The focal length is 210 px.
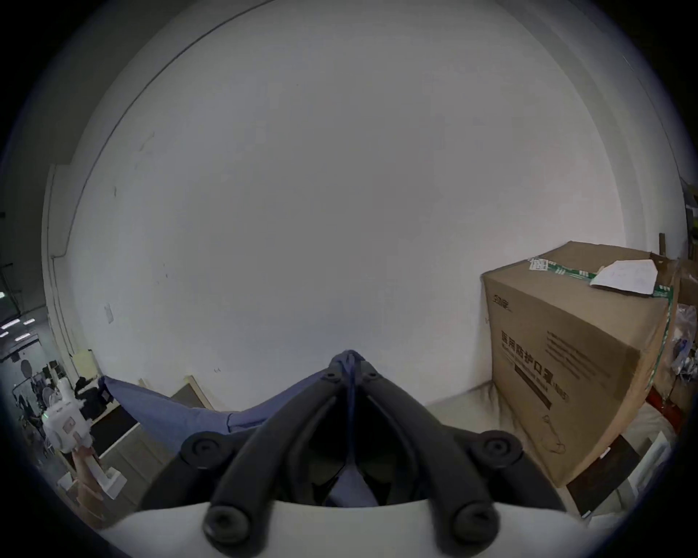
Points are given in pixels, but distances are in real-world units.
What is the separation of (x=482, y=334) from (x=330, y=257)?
653 mm

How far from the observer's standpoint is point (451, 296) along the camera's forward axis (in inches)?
26.33

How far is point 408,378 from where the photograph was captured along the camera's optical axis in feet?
2.43

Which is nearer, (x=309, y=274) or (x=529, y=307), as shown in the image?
(x=529, y=307)

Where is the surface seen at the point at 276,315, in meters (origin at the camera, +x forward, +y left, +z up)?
(0.748, 0.277, -0.139)

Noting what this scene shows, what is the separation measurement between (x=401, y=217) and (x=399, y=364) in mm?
538

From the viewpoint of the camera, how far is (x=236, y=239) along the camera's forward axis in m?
0.71

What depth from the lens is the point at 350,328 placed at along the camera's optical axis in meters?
0.73

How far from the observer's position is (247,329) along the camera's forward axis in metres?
0.78

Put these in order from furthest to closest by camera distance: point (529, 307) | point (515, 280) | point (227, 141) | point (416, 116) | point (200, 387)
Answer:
point (200, 387) > point (227, 141) > point (416, 116) > point (515, 280) > point (529, 307)

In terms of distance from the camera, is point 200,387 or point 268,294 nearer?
point 268,294

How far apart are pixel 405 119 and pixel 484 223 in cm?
45.6

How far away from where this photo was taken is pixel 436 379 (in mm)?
732

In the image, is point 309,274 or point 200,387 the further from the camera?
point 200,387

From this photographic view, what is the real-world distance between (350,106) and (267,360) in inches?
41.42

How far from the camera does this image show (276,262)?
710 mm

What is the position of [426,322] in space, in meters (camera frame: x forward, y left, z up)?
(0.695, -0.277, -0.152)

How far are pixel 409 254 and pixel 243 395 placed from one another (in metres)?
1.01

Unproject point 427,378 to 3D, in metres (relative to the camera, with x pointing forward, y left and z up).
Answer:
(0.735, -0.317, -0.402)

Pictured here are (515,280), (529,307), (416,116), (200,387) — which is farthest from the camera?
(200,387)

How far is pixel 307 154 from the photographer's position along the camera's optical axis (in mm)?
626

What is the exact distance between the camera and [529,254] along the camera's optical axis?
1.942 feet

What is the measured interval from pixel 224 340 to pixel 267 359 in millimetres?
228
